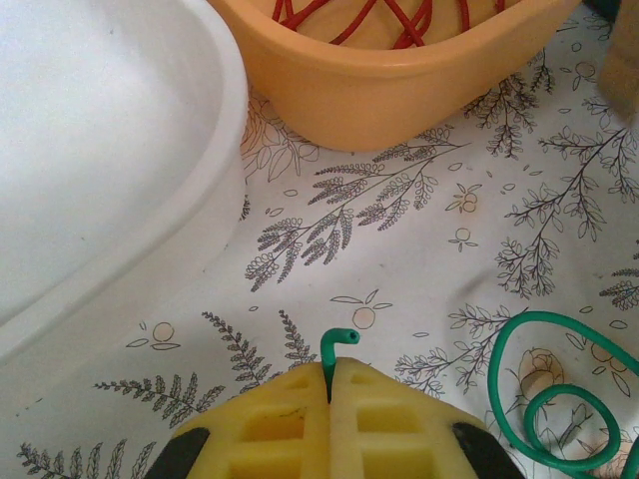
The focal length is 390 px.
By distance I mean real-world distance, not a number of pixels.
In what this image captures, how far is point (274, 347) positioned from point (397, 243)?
61 millimetres

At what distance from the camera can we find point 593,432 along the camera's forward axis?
0.427 feet

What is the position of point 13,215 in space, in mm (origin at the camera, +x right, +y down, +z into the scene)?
(-123, -10, 153)

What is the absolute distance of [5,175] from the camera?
158 mm

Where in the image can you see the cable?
(544, 398)

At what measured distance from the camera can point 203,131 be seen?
16.0 centimetres

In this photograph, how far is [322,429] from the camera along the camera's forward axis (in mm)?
63

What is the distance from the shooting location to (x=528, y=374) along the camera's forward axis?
0.447 feet

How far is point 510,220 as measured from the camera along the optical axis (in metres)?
0.156

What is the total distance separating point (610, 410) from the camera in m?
0.133

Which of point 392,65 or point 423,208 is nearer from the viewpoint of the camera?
point 392,65

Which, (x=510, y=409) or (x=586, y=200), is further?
(x=586, y=200)

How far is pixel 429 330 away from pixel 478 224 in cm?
4.8

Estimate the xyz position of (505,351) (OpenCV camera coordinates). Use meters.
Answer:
(0.066, 0.040, 0.139)

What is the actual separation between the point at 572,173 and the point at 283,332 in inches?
5.41

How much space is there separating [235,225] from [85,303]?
69mm

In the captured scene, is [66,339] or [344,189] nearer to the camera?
[66,339]

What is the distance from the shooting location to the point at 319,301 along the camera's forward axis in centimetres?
14.5
